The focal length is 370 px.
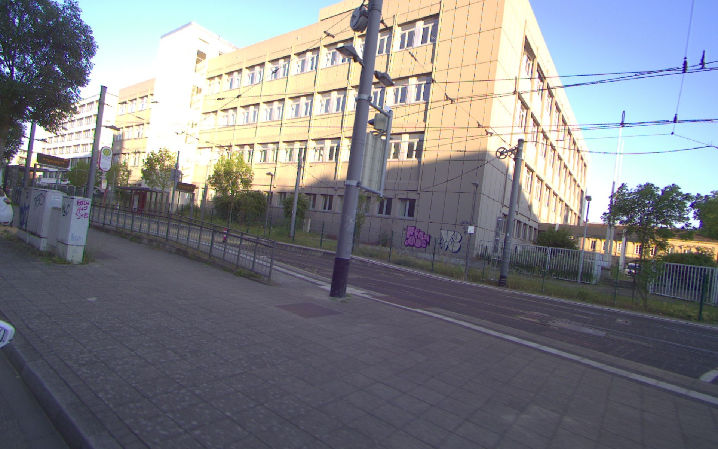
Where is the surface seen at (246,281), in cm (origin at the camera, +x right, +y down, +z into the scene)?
(-277, 110, 900)

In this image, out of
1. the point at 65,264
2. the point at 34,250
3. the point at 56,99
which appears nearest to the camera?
the point at 65,264

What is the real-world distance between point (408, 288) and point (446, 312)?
3733 millimetres

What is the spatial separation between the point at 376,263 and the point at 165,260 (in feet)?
32.9

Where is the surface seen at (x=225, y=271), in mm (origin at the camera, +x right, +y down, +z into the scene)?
(-3549, 945, 9710)

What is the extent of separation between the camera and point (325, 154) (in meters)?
36.0

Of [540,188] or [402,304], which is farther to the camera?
[540,188]

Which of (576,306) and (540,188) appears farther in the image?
(540,188)

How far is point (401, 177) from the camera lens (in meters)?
30.5

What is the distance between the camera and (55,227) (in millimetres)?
8448

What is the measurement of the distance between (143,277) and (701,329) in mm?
15297

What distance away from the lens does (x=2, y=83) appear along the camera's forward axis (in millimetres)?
9937

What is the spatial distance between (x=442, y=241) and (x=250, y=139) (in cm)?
2689

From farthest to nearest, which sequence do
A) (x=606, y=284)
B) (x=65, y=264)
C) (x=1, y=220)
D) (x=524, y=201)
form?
1. (x=524, y=201)
2. (x=606, y=284)
3. (x=1, y=220)
4. (x=65, y=264)

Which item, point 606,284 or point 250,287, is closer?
point 250,287

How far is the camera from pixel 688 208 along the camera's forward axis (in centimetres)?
1454

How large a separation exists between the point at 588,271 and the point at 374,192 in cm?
2011

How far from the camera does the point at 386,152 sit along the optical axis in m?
8.80

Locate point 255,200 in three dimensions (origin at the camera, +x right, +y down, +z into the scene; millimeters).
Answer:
(-10762, -3321, 37845)

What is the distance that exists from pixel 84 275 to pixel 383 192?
21.0 ft

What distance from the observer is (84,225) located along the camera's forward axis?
25.9ft

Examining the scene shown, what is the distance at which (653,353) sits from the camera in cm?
671

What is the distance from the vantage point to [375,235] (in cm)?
3145
